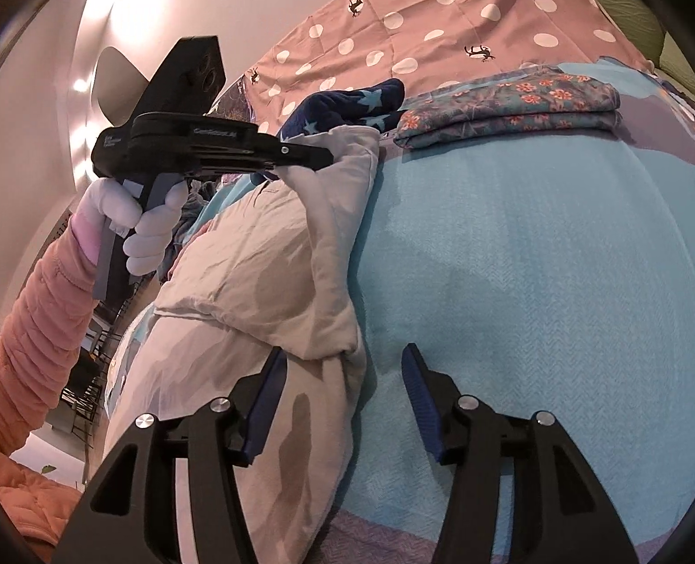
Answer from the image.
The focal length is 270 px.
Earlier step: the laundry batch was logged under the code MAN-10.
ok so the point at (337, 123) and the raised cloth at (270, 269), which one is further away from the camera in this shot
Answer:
point at (337, 123)
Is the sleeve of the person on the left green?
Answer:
No, it's pinkish orange.
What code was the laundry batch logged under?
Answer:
It was MAN-10.
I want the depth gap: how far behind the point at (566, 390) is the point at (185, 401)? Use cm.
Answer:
10.2
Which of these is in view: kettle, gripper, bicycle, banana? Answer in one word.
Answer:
Gripper
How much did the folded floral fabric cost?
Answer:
The photo can't show what the floral fabric cost.
